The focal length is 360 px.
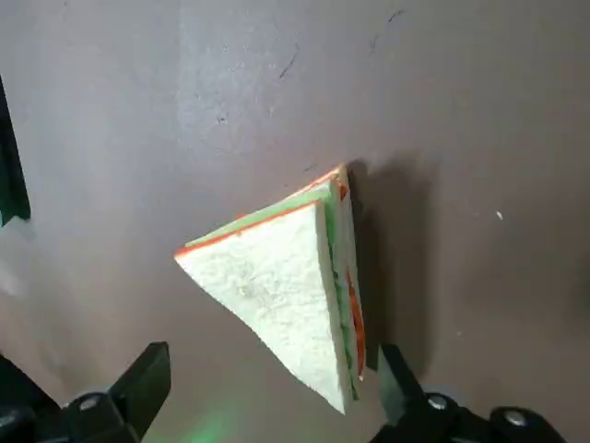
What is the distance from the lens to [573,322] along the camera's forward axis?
171 mm

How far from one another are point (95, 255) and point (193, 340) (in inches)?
5.80

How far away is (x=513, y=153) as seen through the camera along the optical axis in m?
0.156

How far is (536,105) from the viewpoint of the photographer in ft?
0.476

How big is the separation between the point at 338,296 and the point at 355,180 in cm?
6.5

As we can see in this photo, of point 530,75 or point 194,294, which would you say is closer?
point 530,75

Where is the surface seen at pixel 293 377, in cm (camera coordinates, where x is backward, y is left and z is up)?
(-30.1, 0.2, -13.1)

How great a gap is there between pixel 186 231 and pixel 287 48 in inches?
6.59

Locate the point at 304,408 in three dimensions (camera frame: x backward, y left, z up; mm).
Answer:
(-310, -7, -162)

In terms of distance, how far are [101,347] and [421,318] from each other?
0.458 meters

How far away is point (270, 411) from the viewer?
340 mm

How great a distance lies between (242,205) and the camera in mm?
250

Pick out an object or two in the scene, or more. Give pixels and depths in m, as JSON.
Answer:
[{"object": "sandwich", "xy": [277, 287], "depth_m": 0.195}]

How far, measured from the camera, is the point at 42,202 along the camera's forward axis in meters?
0.407

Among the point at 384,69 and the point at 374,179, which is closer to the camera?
the point at 384,69

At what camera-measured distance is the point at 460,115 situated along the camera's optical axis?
0.160m

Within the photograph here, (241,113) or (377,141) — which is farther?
(241,113)

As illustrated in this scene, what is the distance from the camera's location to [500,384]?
204 millimetres
